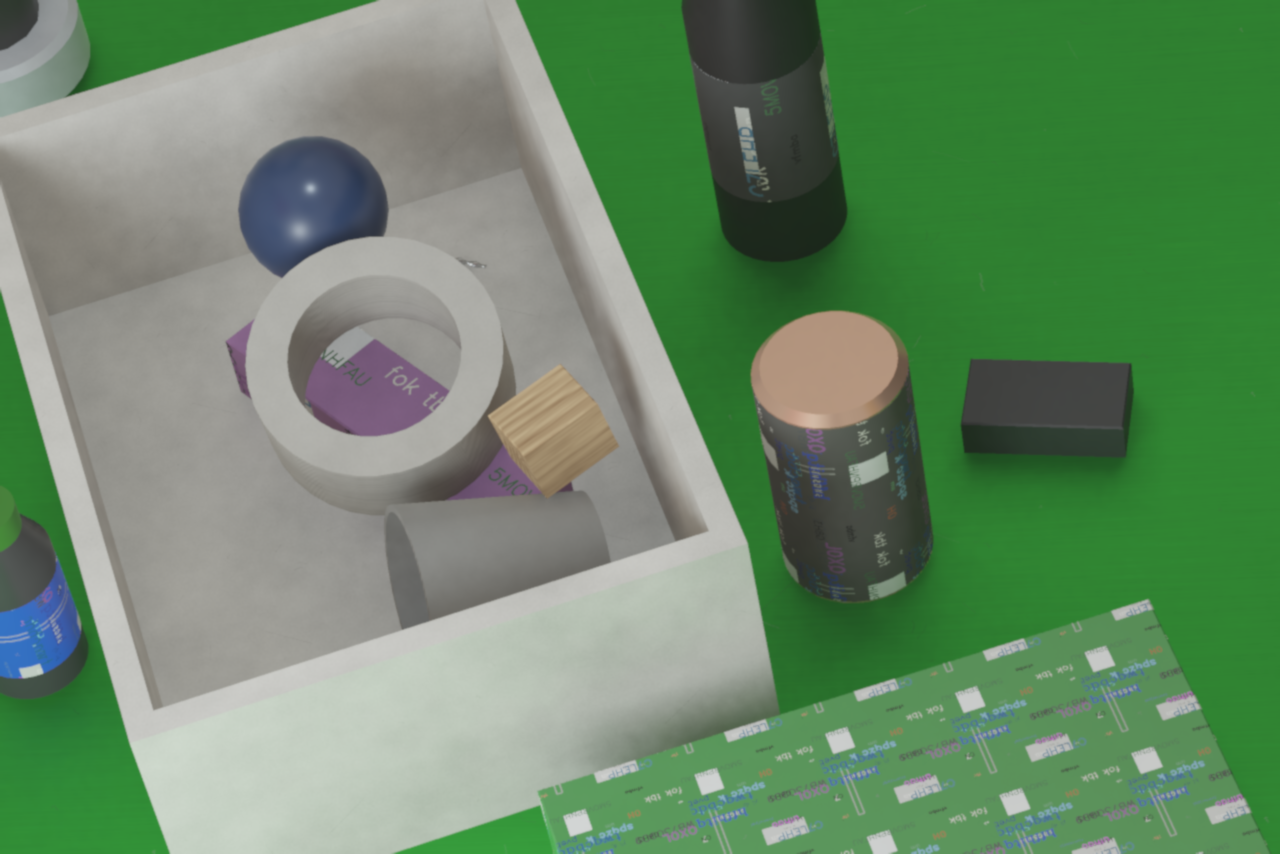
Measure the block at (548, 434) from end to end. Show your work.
Physical size ≈ 4.3 cm
Endpoints: (513, 460), (594, 401)
Size in pixels = √((594 - 513)² + (460 - 401)²) = 100 px
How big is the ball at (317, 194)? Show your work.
Physical size ≈ 6.5 cm
Endpoints: (240, 226), (376, 171)
Size in pixels = √((376 - 240)² + (226 - 171)²) = 147 px
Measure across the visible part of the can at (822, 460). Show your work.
Physical size ≈ 6.5 cm
Endpoints: (767, 468), (920, 446)
Size in pixels = √((920 - 767)² + (468 - 446)²) = 155 px
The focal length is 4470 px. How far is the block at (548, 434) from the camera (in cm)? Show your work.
Depth = focal length × physical size / size in pixels = 4470 × 4.3 / 100 = 192.2 cm
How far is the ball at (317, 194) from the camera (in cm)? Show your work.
Depth = focal length × physical size / size in pixels = 4470 × 6.5 / 147 = 197.7 cm
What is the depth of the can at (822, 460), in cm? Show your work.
Depth = focal length × physical size / size in pixels = 4470 × 6.5 / 155 = 187.5 cm
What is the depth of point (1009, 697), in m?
1.82
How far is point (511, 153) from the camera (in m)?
2.13
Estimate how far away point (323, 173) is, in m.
1.96
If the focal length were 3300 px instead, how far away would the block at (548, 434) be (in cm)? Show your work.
Depth = focal length × physical size / size in pixels = 3300 × 4.3 / 100 = 141.9 cm
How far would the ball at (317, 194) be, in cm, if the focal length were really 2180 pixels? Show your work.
Depth = focal length × physical size / size in pixels = 2180 × 6.5 / 147 = 96.4 cm
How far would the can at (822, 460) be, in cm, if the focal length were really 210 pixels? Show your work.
Depth = focal length × physical size / size in pixels = 210 × 6.5 / 155 = 8.8 cm
